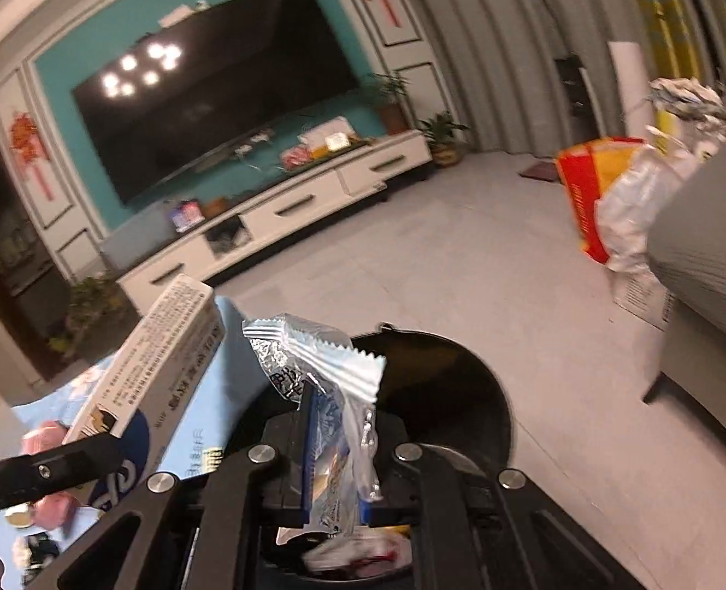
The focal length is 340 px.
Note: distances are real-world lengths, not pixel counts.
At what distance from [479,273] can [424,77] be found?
1762 millimetres

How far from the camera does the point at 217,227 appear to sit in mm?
1733

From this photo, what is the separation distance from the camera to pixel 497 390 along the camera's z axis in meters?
0.203

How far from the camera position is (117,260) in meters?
1.608

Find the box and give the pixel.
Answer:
(161,353)

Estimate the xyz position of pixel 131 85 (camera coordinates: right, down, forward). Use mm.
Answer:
(-1349, -1283, 1366)

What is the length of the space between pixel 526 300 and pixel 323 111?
171.7 centimetres

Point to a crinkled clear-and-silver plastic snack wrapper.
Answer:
(336, 413)

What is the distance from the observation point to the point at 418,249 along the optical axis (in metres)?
1.351

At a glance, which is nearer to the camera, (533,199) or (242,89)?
(533,199)

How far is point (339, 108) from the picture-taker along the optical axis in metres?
1.934

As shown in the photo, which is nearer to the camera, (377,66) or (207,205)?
(207,205)

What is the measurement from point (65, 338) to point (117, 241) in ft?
6.023

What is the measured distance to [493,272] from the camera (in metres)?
1.035

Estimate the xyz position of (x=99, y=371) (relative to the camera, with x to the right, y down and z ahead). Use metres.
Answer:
(-0.493, 0.142, 0.481)

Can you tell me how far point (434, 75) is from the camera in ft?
6.654

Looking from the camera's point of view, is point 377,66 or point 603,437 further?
point 377,66

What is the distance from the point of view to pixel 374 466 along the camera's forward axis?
7.5 centimetres

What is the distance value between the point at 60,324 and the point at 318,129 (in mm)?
3159
